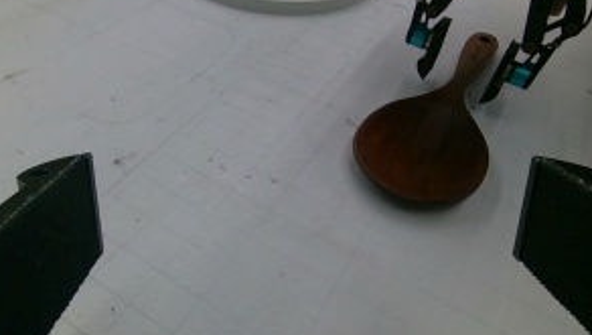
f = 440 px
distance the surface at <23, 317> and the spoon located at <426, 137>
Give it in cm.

24.1 cm

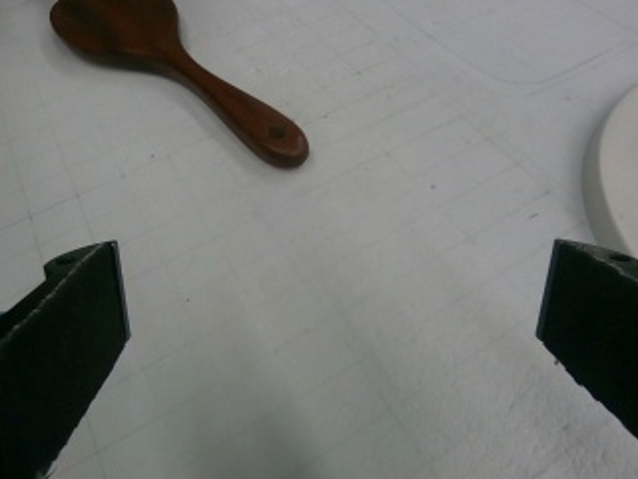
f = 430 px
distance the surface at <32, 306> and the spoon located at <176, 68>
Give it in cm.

20.6 cm

